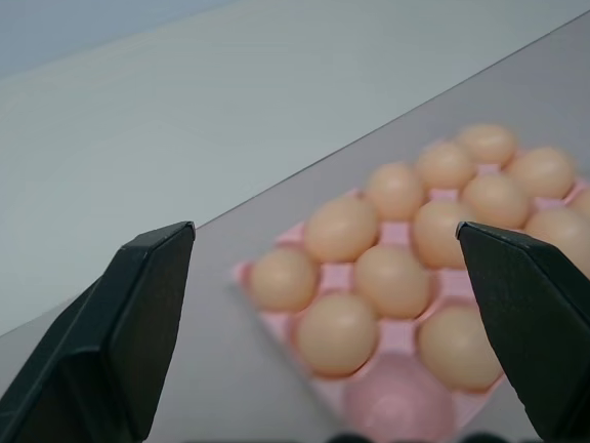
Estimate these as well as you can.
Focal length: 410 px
Question: From this vantage point, how far off is the spot at 261,298? Roughly is fine. Reply in plain English.
Answer: Roughly 8 inches.

Question: What is the distance between the camera and the spot at 540,318? Roughly is fine. Reply in plain English.
Answer: Estimated at 3 inches.

Question: please estimate depth for the spot at 425,79
Roughly is fine. Reply in plain English.
Answer: It's about 16 inches away.

Question: the depth at the spot at 451,199? Roughly is fine. Reply in plain English.
Answer: Approximately 9 inches.

